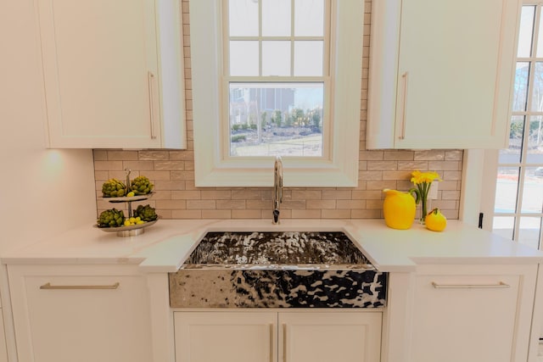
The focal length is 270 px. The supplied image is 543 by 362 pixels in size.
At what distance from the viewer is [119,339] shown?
1.11 meters

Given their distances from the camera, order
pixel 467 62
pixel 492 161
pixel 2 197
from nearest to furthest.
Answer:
pixel 2 197, pixel 467 62, pixel 492 161

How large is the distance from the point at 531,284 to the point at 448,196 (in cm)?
63

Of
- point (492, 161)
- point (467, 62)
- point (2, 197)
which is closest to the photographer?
point (2, 197)

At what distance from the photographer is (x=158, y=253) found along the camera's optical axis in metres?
1.10

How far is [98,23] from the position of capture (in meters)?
1.23

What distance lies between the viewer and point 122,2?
4.01ft

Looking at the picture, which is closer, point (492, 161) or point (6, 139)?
point (6, 139)

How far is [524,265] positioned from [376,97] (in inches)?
39.0

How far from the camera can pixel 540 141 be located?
163cm

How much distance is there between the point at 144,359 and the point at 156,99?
1.15m

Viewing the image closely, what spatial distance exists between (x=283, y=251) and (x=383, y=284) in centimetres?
51

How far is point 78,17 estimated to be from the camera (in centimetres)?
122

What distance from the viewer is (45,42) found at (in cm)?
123

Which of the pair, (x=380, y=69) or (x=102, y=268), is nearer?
(x=102, y=268)

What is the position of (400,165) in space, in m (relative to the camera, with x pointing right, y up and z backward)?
(0.78, 0.09, -1.62)

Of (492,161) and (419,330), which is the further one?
(492,161)

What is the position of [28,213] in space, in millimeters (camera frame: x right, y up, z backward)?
(-1088, -144, -1193)

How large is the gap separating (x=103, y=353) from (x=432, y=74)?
75.9 inches

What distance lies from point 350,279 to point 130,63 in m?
1.36

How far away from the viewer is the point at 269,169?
5.20 ft

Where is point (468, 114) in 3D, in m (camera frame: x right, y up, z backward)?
(0.96, 0.32, -1.30)

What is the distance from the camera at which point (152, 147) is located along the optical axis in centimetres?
131
